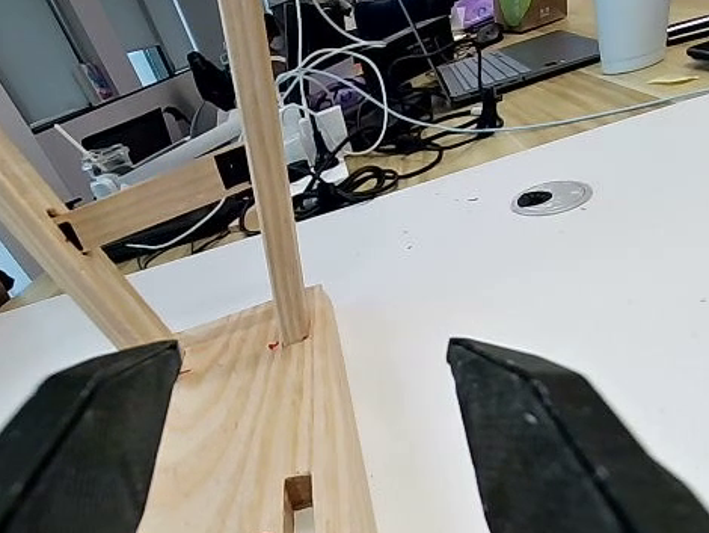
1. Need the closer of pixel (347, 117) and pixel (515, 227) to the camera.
pixel (515, 227)
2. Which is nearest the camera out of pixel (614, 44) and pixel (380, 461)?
pixel (380, 461)
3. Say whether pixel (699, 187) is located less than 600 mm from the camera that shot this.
yes
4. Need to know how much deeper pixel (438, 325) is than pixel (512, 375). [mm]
roughly 218 mm
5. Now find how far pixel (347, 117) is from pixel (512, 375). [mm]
roughly 690 mm
